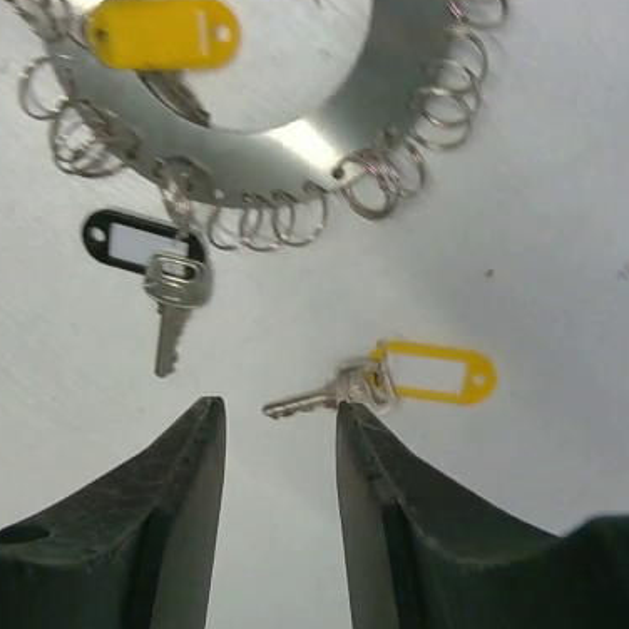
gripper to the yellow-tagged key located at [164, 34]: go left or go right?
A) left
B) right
A

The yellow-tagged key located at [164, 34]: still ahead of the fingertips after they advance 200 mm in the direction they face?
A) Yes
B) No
B

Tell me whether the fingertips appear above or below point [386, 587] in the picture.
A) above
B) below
A

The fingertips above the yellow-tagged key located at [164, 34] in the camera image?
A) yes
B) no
B

